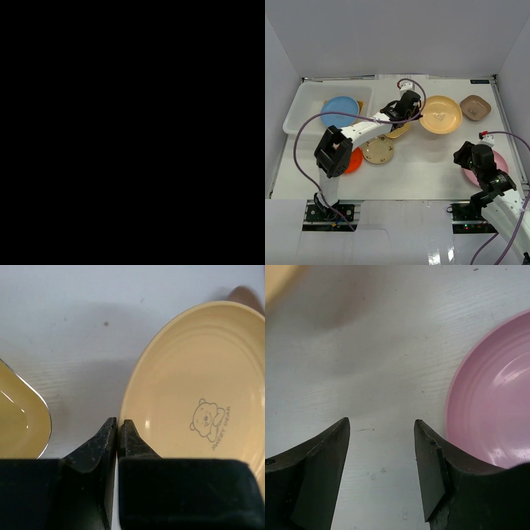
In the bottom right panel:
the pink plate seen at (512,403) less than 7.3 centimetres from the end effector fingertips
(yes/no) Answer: No.
